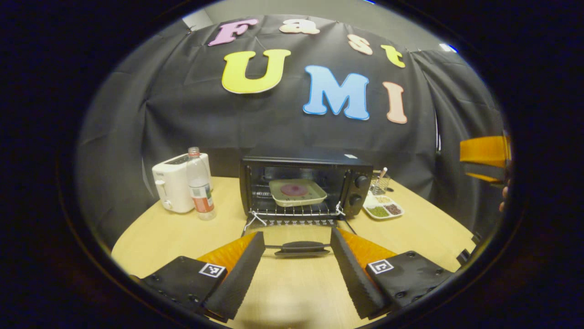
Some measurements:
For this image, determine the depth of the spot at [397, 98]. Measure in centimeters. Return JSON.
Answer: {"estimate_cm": 65.4}
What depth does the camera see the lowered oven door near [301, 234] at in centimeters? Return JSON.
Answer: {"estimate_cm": 35.9}
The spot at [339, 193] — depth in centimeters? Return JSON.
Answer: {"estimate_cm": 41.7}
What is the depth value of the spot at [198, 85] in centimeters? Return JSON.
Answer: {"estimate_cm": 53.4}
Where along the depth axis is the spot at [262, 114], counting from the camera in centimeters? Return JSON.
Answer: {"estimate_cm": 63.4}
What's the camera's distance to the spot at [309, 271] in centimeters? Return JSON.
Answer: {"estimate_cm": 22.9}
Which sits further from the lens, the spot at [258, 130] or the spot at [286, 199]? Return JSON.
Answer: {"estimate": "spot at [258, 130]"}
